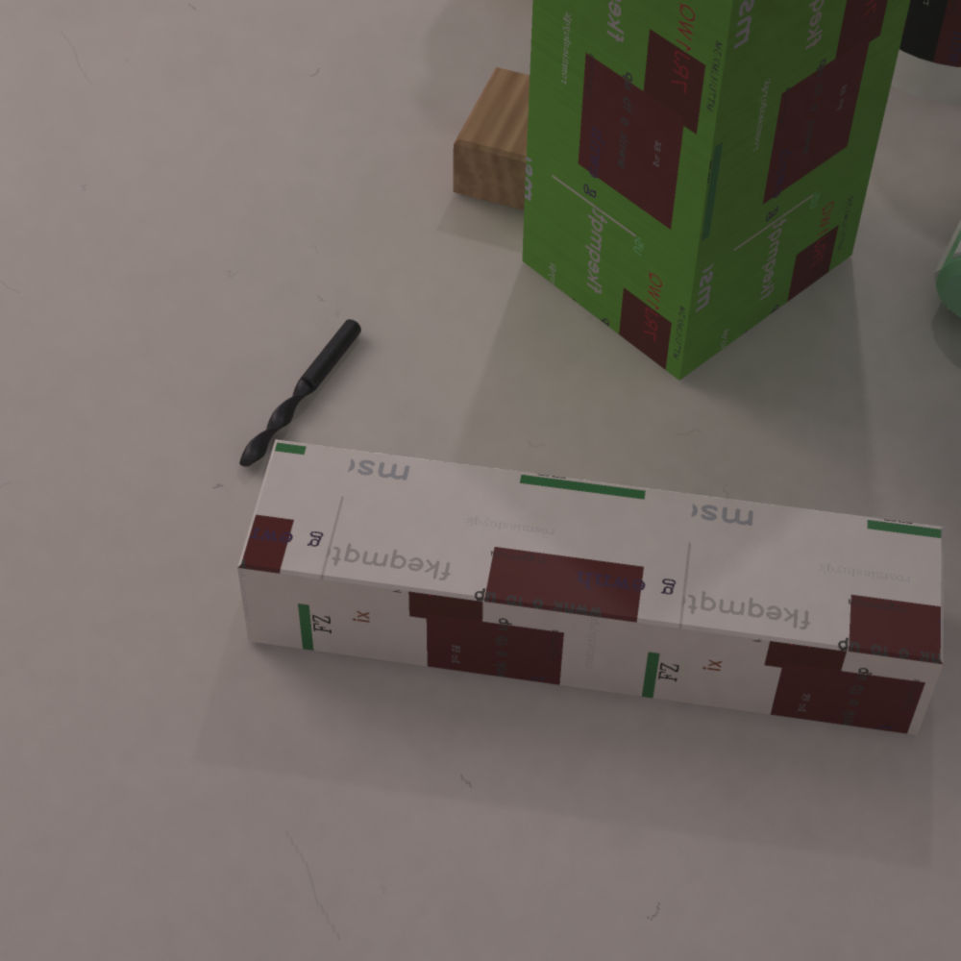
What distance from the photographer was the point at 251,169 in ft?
1.992

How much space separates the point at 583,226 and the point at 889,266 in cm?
10.3

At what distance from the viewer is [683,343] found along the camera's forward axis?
0.539 m

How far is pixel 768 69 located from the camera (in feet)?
1.570

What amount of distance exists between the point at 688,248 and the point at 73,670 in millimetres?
197

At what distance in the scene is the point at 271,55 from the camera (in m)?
0.643

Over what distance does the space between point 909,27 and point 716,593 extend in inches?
9.72

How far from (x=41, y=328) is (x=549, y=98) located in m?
0.165

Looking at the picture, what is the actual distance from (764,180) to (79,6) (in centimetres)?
27.3

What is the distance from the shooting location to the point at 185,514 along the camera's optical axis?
20.45 inches

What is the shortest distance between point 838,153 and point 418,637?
0.608ft

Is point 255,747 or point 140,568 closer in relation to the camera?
point 255,747

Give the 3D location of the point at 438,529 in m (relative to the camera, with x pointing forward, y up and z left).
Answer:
(0.475, -0.012, 0.010)

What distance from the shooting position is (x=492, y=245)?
0.587 metres

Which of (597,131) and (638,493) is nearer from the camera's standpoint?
(638,493)

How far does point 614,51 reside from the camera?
1.612 ft

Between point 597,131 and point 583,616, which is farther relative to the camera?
point 597,131

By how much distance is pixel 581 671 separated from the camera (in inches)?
18.85

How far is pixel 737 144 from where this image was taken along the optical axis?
1.610ft

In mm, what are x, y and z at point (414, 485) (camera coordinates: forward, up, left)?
(483, -1, 17)

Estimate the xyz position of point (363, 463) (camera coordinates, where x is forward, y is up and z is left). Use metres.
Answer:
(0.488, 0.004, 0.030)
